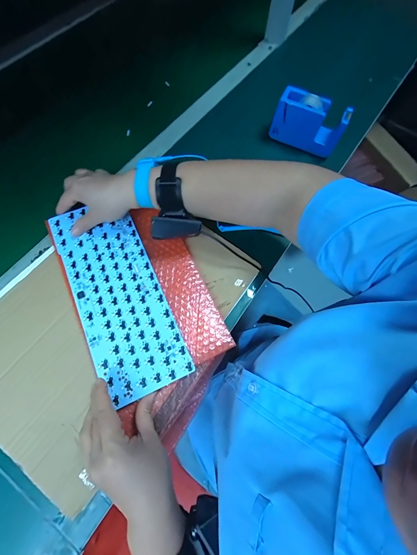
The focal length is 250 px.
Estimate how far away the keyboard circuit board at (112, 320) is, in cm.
37.7
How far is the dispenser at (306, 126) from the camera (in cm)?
48.7
